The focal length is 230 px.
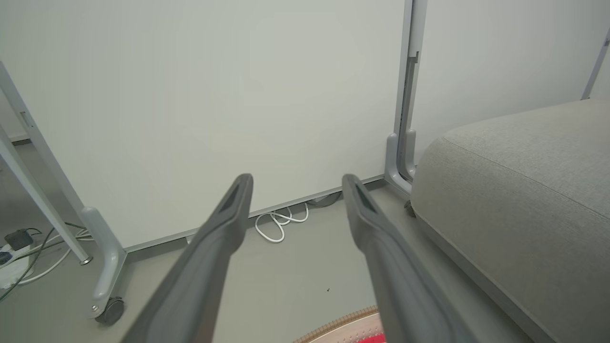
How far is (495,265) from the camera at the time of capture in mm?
438

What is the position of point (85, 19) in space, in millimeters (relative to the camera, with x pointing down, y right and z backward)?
(-298, -452, -453)

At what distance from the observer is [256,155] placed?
0.706 meters

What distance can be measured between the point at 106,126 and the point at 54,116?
0.346 feet

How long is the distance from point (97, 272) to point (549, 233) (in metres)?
1.146

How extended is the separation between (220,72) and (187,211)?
426mm

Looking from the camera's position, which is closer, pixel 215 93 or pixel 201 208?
pixel 215 93

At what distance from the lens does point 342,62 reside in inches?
26.24

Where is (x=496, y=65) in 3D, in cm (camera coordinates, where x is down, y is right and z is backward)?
(-36.7, 71.6, -84.3)

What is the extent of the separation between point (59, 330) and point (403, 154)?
1.180 m

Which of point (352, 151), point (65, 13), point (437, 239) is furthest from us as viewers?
point (352, 151)

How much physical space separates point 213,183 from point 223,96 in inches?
10.29

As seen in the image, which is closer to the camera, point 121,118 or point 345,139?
point 121,118

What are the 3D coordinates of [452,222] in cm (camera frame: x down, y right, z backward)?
(13.5, 33.9, -52.9)

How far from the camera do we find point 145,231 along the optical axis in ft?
2.286

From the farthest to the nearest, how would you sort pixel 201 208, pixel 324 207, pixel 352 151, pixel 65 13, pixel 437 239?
1. pixel 324 207
2. pixel 352 151
3. pixel 201 208
4. pixel 437 239
5. pixel 65 13

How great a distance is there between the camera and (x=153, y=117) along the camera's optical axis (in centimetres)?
57.4

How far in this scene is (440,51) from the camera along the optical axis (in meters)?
0.750

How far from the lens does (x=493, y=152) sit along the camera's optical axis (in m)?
0.456

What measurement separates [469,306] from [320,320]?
35.3cm

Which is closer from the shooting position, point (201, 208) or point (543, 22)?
point (201, 208)

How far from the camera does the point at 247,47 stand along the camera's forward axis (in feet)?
1.882

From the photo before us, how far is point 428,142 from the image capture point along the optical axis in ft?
3.012
